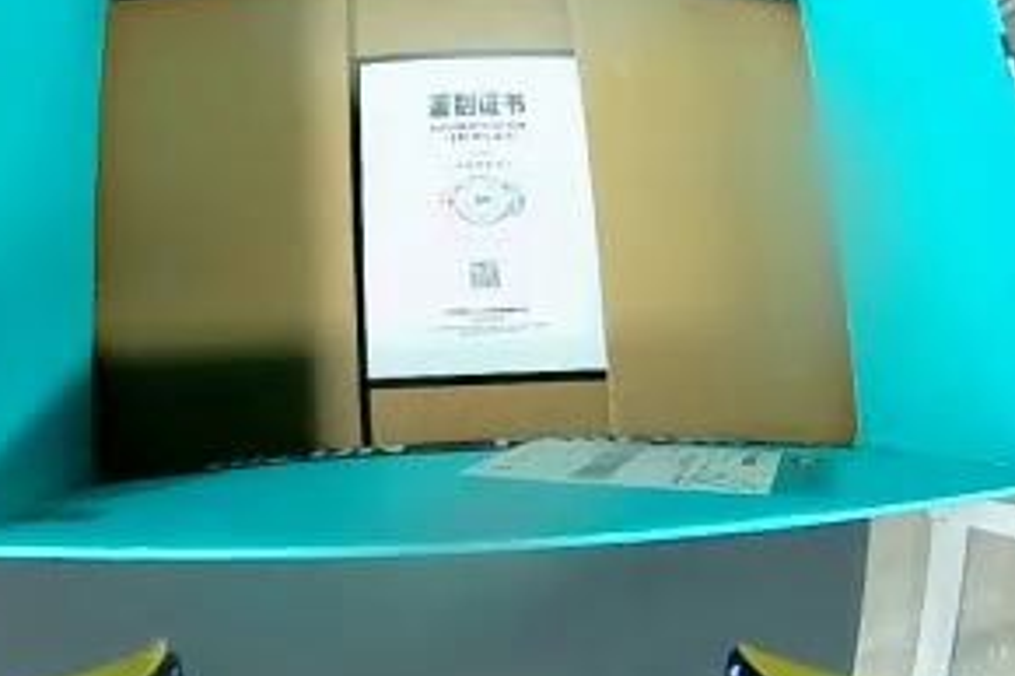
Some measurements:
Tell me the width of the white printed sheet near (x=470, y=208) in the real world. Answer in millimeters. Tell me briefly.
The white printed sheet near (x=470, y=208) has a width of 113 mm.
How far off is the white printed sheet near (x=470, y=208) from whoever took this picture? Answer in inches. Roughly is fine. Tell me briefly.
The depth of the white printed sheet near (x=470, y=208) is 14 in.
